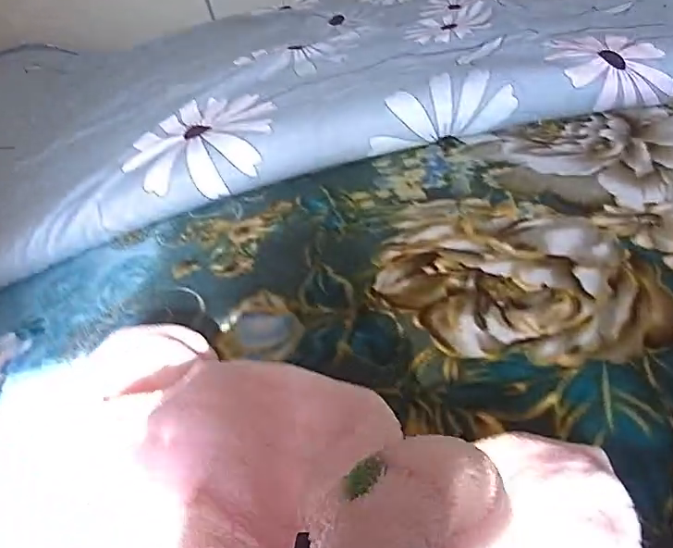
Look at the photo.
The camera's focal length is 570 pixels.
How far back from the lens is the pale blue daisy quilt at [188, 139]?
24.6 in
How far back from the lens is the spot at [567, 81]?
20.5 in
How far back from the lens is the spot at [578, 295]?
13.8 in
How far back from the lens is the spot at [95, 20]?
61.9 in
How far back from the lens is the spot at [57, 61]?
54.0 in
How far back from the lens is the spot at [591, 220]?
16.3 in
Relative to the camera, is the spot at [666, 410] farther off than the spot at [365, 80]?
nope
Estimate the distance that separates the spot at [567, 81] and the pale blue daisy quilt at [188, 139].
16.1 in
